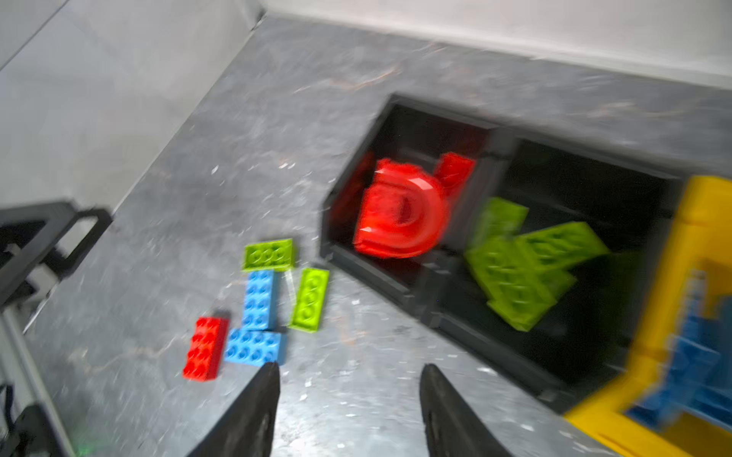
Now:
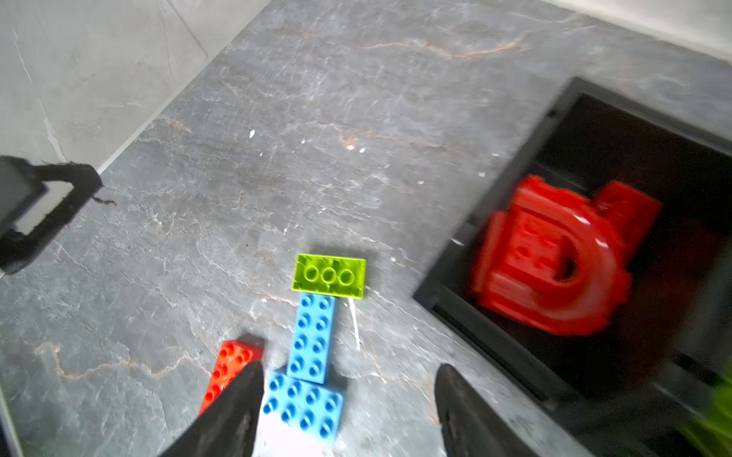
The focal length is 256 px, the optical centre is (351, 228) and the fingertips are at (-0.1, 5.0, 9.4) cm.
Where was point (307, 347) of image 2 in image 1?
[254, 307]
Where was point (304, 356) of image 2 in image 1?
[253, 313]
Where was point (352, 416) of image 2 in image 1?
[292, 351]
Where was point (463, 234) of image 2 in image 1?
[326, 202]
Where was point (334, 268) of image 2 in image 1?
[271, 249]
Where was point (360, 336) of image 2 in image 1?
[294, 295]
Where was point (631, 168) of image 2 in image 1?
[457, 143]
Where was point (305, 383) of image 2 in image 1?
[255, 331]
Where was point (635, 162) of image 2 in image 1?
[458, 139]
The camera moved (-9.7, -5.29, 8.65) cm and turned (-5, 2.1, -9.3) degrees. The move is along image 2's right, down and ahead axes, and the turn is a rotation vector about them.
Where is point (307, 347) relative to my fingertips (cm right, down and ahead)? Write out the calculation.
In image 1: (254, 307)
Lens distortion: small
Corrected for the turn = (254, 307) rotated by (5, -2.1, 9.3) degrees = (236, 267)
Disparity in y = 267 - 347 = -80 px
Pixels from centre = 267 - 228 = 39 px
Depth = (focal length * move down - pixels from centre * move ahead) / disparity = (256 * (-5.29) - 39 * 8.65) / (-80) = (-1354.24 - 337.35) / (-80) = -1691.59 / (-80) = 21.1 cm
Right of the camera ~ -3.6 cm
Down from the camera ~ 9.2 cm
Offset = (right, down, depth) - fingertips = (-3.6, 9.2, 21.1) - (-0.1, 5.0, 9.4) = (-3.5, 4.2, 11.7) cm
Between the fingers? no
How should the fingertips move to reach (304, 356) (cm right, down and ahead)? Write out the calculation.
In image 1: (253, 313)
Lens distortion: small
Corrected for the turn = (253, 313) rotated by (5, -2.1, 9.3) degrees = (234, 273)
Disparity in y = 273 - 356 = -83 px
Pixels from centre = 273 - 228 = 45 px
Depth = (focal length * move down - pixels from centre * move ahead) / disparity = (256 * (-5.29) - 45 * 8.65) / (-83) = (-1354.24 - 389.25) / (-83) = -1743.49 / (-83) = 21.0 cm
Right of the camera ~ -3.8 cm
Down from the camera ~ 9.9 cm
Offset = (right, down, depth) - fingertips = (-3.8, 9.9, 21.0) - (-0.1, 5.0, 9.4) = (-3.7, 4.9, 11.6) cm
Between the fingers? no
